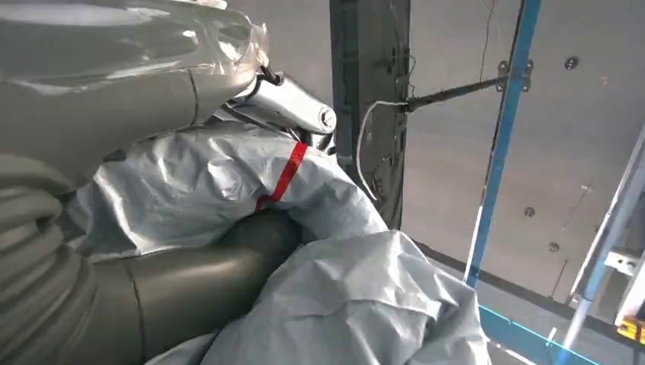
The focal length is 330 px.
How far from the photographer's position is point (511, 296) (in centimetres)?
164.4

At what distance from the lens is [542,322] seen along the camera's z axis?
1521 millimetres

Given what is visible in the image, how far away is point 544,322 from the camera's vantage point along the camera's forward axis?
151.8 cm

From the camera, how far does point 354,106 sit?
2.405ft

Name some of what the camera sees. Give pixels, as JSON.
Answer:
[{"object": "grey plastic parcel", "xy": [197, 183]}]
